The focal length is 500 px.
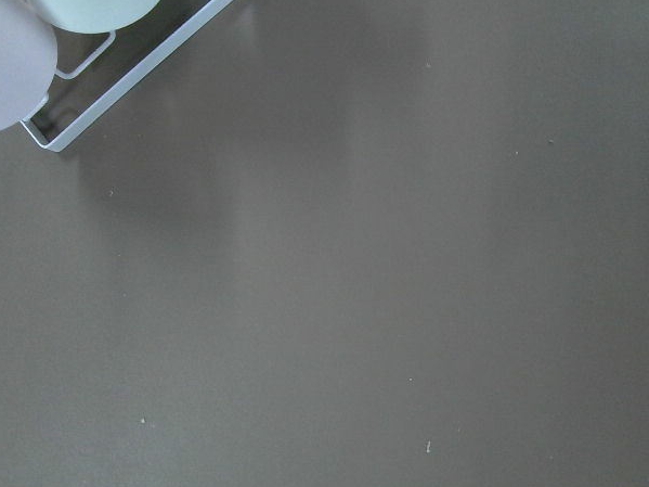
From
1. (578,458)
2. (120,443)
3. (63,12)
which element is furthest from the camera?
(120,443)

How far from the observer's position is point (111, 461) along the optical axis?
333mm

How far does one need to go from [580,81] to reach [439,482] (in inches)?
10.49

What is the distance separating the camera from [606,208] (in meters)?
0.31

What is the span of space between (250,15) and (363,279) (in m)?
0.19

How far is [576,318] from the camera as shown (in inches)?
12.35

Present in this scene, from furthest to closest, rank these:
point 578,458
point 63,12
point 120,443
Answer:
point 120,443 > point 578,458 > point 63,12

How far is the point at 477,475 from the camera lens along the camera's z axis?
1.037 feet

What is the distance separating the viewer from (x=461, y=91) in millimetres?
322

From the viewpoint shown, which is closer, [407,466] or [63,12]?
[63,12]

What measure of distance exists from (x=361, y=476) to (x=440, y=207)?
17.9 cm

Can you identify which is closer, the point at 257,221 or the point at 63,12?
the point at 63,12

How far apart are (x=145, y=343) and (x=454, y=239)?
0.698 ft

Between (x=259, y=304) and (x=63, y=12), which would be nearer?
(x=63, y=12)

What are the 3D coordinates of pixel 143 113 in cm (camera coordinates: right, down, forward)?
(-12.1, -8.7, 33.6)

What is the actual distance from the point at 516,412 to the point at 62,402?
11.71 inches

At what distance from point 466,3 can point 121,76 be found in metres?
0.23

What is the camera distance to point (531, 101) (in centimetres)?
31.8

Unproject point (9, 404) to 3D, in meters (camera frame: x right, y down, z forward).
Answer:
(-0.215, 0.109, 0.339)

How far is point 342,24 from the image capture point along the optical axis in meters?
0.33

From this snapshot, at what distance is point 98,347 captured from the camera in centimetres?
33.5

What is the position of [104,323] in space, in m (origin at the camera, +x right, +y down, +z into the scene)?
(-0.147, 0.054, 0.335)

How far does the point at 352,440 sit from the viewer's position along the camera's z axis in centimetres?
32.2
